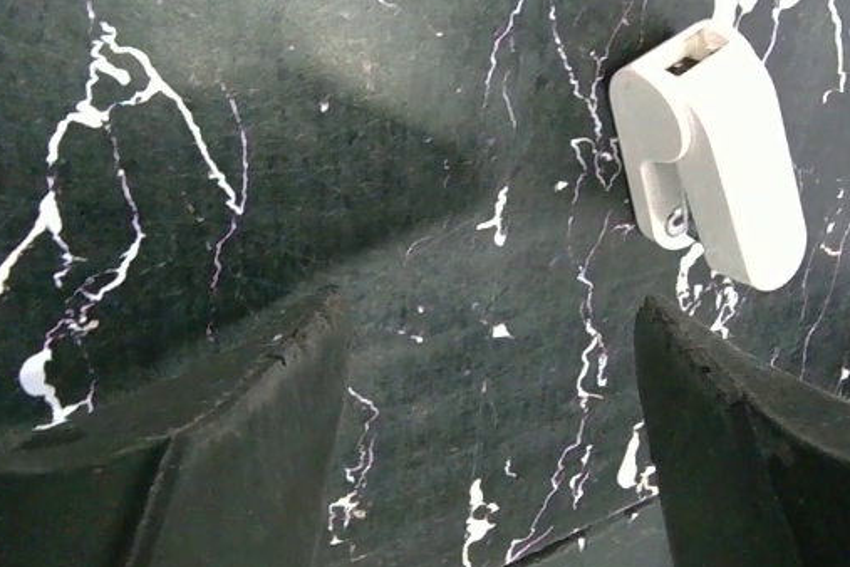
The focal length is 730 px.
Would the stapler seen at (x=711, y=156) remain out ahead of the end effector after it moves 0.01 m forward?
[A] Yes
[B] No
A
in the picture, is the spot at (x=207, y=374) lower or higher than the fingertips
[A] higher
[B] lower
B
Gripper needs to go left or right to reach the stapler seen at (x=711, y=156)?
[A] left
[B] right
B
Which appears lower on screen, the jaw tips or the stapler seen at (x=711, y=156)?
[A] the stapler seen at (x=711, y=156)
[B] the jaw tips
B
